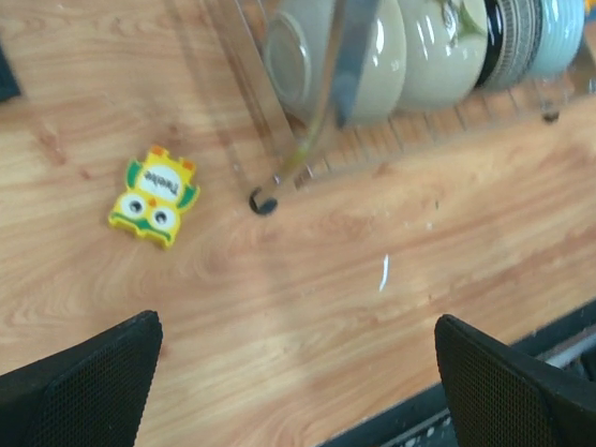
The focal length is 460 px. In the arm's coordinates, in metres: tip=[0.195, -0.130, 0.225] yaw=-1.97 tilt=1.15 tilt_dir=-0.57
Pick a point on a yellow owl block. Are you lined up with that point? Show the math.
Yellow owl block: at (158, 197)
Going straight down, the gripper lands at: (195, 350)
Gap right in the picture ≈ -0.039 m
Gap up in the picture ≈ 0.108 m
Picture right, in the arm's axes = (cos(yaw), sin(yaw)) = (cos(-1.97), sin(-1.97)) = (-0.389, -0.921)
Picture up, in the arm's axes = (-sin(yaw), cos(yaw)) = (0.921, -0.389)
Move = gap right * picture right + gap up * picture up = -0.039 * (-0.389, -0.921) + 0.108 * (0.921, -0.389) = (0.115, -0.006) m
Target = tip + move = (0.195, -0.130) + (0.115, -0.006) = (0.310, -0.136) m
Length of the move = sqrt(0.115^2 + (-0.006)^2) = 0.115 m
Lined up (within 0.02 m)? 0.115 >= 0.02, so no
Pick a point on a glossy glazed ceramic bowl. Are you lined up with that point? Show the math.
Glossy glazed ceramic bowl: at (445, 24)
Going straight down, the gripper lands at: (195, 350)
Gap right in the picture ≈ 0.130 m
Gap up in the picture ≈ 0.217 m
Picture right, in the arm's axes = (cos(yaw), sin(yaw)) = (cos(-1.97), sin(-1.97)) = (-0.389, -0.921)
Picture up, in the arm's axes = (-sin(yaw), cos(yaw)) = (0.921, -0.389)
Move = gap right * picture right + gap up * picture up = 0.130 * (-0.389, -0.921) + 0.217 * (0.921, -0.389) = (0.149, -0.204) m
Target = tip + move = (0.195, -0.130) + (0.149, -0.204) = (0.344, -0.334) m
Length of the move = sqrt(0.149^2 + (-0.204)^2) = 0.253 m
Lined up (within 0.02 m)? 0.253 >= 0.02, so no
